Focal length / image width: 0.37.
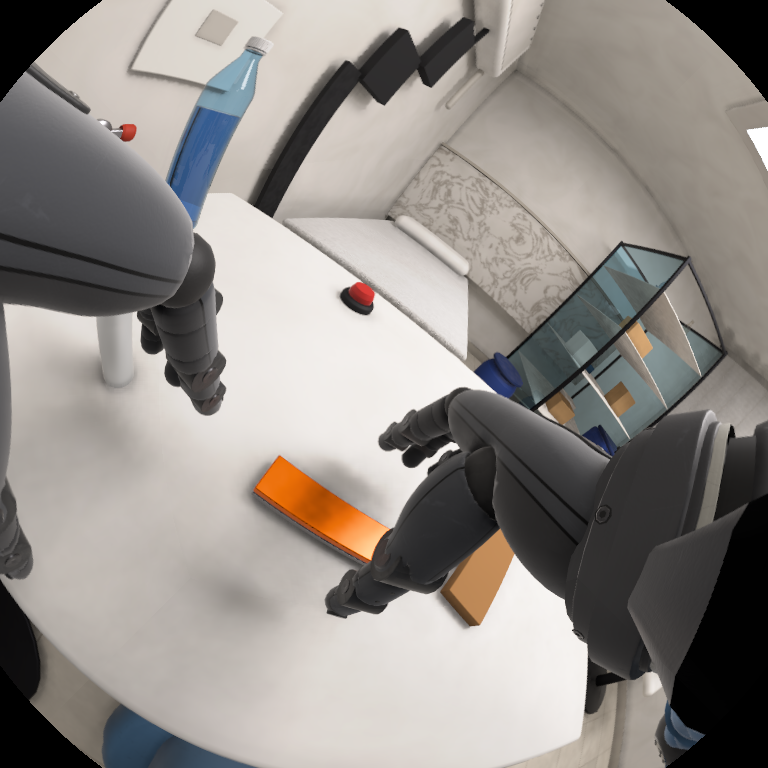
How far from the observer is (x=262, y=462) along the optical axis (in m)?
0.19

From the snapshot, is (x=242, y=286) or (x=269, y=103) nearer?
(x=242, y=286)

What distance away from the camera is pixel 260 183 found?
771mm

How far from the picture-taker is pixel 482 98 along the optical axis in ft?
4.99

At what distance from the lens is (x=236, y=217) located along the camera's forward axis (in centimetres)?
39.7

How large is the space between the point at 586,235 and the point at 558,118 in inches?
47.21

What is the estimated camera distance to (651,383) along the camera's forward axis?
149.2 centimetres

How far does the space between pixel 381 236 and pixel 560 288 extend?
5.965 ft

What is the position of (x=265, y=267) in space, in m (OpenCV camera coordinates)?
(-0.162, -0.160, 0.348)

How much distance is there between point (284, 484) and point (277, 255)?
35.3 centimetres

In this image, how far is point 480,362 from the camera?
294.8 cm

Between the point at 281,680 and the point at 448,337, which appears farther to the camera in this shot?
the point at 448,337

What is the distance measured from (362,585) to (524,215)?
274.4cm

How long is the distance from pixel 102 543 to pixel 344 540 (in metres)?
0.15

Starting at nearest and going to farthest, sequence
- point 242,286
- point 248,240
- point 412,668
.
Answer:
point 412,668 → point 242,286 → point 248,240

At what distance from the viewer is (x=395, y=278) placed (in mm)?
1063

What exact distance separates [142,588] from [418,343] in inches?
18.02

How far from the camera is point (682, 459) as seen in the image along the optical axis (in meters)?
0.03

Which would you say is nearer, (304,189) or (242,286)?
(242,286)

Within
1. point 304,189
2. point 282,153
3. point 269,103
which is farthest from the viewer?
point 304,189

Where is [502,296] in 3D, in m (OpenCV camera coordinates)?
(1.104, -0.815, 2.434)

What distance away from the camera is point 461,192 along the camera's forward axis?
2.05 meters

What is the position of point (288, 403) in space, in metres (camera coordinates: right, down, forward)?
(-0.082, 0.017, 0.236)
